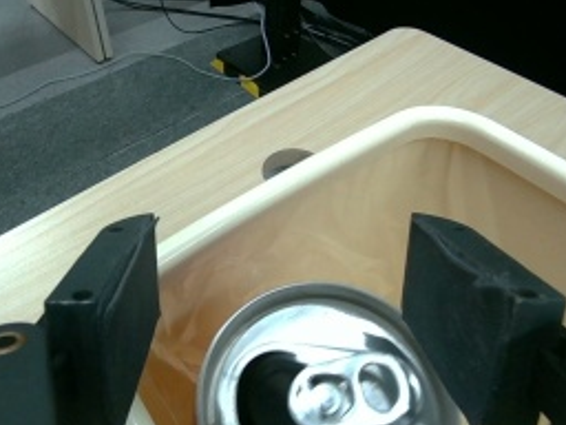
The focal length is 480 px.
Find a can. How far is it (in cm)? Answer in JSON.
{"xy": [323, 403], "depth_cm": 8.0}
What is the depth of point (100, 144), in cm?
132.7
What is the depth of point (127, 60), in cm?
159.0
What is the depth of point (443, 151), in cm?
17.8
